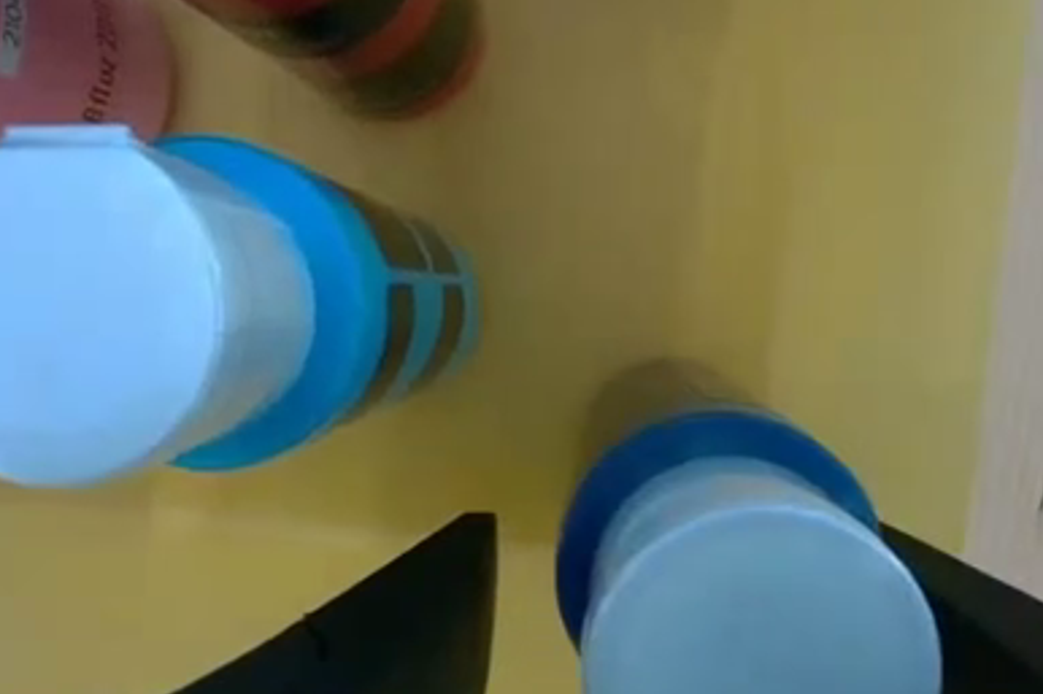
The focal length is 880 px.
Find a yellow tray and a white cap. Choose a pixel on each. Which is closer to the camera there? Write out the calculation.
Yellow tray: pixel (711, 171), depth ~ 15.9 cm
White cap: pixel (93, 284), depth ~ 6.1 cm
Comparison: 6.1 < 15.9
Closer to the camera: white cap
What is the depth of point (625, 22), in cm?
15.6
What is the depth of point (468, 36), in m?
0.144
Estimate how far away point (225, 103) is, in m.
0.159
